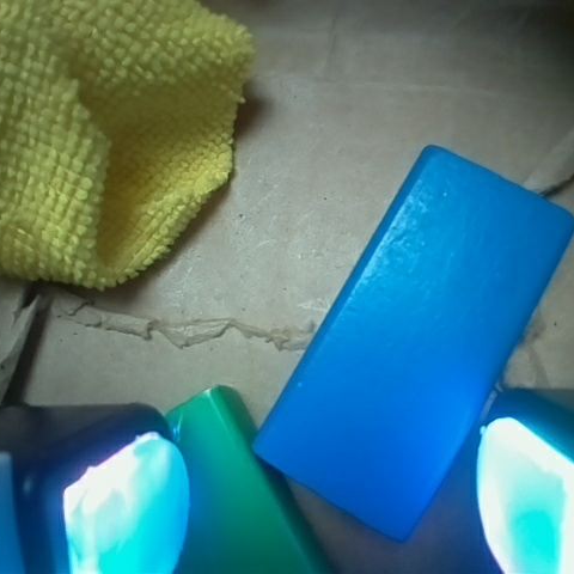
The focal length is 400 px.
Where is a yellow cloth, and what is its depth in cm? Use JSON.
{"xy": [91, 108], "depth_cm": 6.4}
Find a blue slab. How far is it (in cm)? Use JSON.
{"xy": [376, 411], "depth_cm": 6.5}
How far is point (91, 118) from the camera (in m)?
0.065
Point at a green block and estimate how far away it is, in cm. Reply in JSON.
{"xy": [248, 526], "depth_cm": 6.4}
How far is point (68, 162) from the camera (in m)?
0.062
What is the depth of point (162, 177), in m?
0.081
